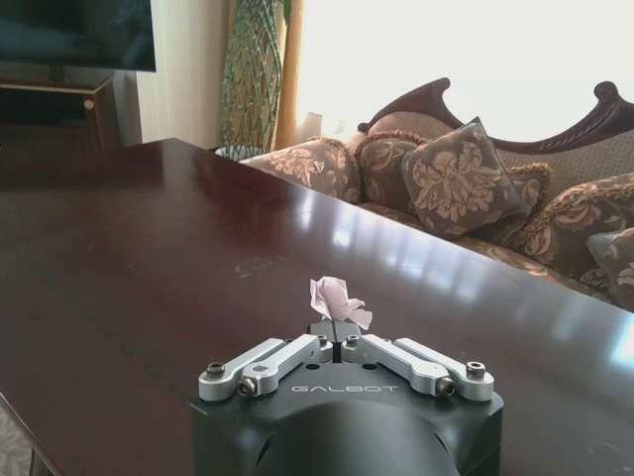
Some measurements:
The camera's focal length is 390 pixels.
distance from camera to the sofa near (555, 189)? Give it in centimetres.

134.4 centimetres

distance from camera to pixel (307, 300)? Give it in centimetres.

37.7 centimetres

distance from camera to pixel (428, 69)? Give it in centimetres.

218.7 centimetres

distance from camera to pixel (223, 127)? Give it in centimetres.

212.2 centimetres

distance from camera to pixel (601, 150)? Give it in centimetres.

135.5 centimetres

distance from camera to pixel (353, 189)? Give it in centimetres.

158.7 centimetres

